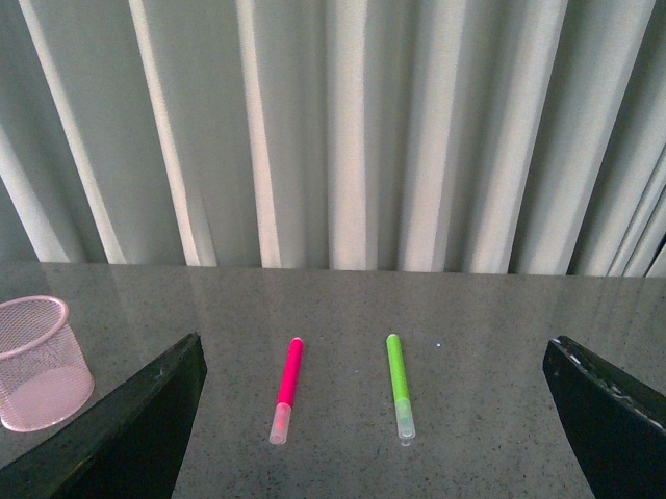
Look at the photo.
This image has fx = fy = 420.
For the fingertips to be even with the pink pen at 286,399, the arm must advance 21 centimeters.
For the fingertips to be even with the cup at 36,364, the arm must advance 19 centimeters.
The lateral correction needed for the pink pen at 286,399 is to the left.
Lining my fingers up with the cup at 36,364 takes a sideways move of 27 centimeters left.
